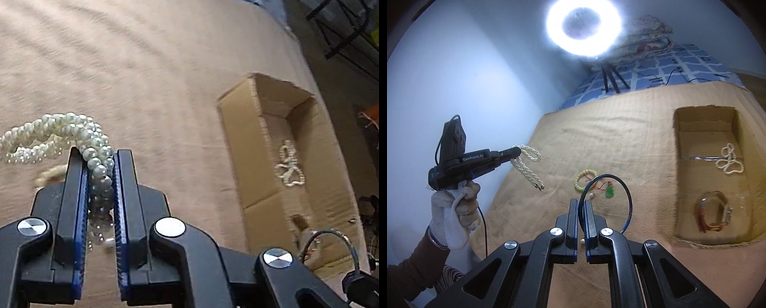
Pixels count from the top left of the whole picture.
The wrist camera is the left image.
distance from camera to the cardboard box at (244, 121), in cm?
41.0 cm
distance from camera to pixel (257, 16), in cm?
67.2 cm
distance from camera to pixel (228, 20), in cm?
58.2 cm
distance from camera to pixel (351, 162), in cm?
153.6 cm
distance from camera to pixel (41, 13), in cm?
33.1 cm
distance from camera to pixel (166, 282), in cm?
7.7 cm
